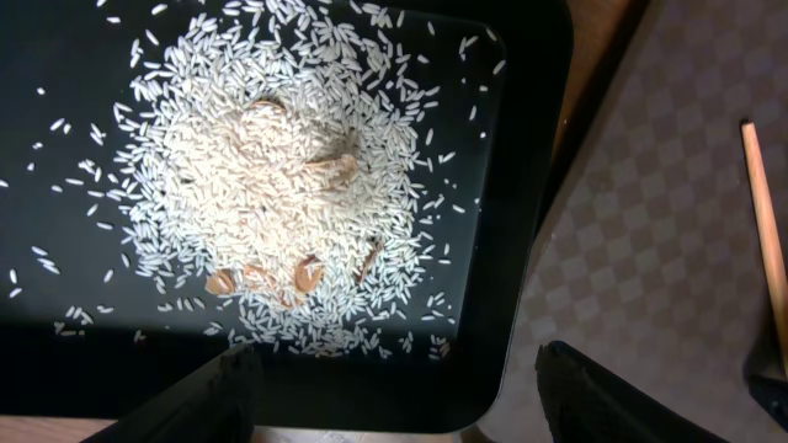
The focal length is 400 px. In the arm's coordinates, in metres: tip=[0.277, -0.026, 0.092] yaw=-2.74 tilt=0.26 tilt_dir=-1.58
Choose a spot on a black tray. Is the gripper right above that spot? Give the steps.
Black tray: at (91, 375)
Going straight down, the gripper lands at: (373, 250)
Gap right in the picture ≈ -0.127 m
Gap up in the picture ≈ -0.054 m
Picture right, in the arm's axes = (cos(yaw), sin(yaw)) = (cos(-2.74), sin(-2.74)) = (-0.920, -0.391)
Picture up, in the arm's axes = (-sin(yaw), cos(yaw)) = (0.391, -0.920)
Move = gap right × picture right + gap up × picture up = -0.127 × (-0.920, -0.391) + (-0.054) × (0.391, -0.920) = (0.096, 0.099) m
New position = tip + move = (0.277, -0.026) + (0.096, 0.099) = (0.373, 0.073) m
Distance to move = √(0.096² + 0.099²) = 0.138 m
Lined up (within 0.02 m)? 0.138 ≥ 0.02, so no
